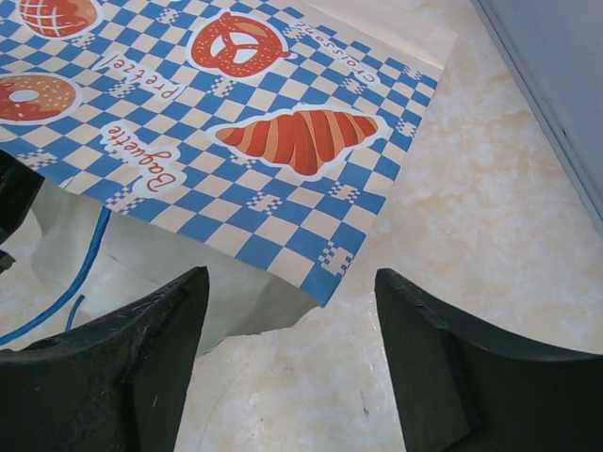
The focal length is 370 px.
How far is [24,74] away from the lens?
0.187 metres

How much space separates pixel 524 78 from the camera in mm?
419

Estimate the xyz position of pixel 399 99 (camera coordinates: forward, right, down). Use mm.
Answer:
(211, 56, -75)

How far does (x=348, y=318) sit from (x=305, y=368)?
60 millimetres

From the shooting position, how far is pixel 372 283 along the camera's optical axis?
1.171 ft

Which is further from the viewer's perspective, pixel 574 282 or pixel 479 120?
pixel 479 120

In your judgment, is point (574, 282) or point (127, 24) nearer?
point (127, 24)

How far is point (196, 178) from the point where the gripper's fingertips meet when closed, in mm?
59

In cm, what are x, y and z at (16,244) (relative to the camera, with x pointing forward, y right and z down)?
(37.4, -29.2, 1.5)

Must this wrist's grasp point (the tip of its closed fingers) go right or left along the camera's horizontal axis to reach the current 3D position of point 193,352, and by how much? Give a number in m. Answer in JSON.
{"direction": "left", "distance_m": 0.035}

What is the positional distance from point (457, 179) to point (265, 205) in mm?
298

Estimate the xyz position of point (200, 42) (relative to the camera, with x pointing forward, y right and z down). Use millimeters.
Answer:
(208, -57, -106)

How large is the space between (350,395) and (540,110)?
0.368 metres

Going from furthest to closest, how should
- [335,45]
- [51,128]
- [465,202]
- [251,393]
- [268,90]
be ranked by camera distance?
[465,202] → [251,393] → [335,45] → [268,90] → [51,128]

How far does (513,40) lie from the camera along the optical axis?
436 mm

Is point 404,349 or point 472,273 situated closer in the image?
point 404,349

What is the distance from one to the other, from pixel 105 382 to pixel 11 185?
7.58 inches

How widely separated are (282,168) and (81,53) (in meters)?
0.139

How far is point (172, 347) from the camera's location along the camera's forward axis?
11.1 centimetres

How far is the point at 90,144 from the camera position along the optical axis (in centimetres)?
16.3

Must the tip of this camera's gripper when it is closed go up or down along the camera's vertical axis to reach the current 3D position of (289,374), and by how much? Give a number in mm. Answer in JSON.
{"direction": "down", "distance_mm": 112}

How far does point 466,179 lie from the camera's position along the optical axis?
0.386 m

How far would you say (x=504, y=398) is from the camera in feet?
0.203

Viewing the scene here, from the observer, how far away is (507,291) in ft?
1.157

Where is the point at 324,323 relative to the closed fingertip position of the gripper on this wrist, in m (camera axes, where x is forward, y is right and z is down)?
(0.199, 0.025, 0.069)

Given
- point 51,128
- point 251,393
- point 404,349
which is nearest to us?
point 404,349

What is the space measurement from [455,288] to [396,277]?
0.812ft
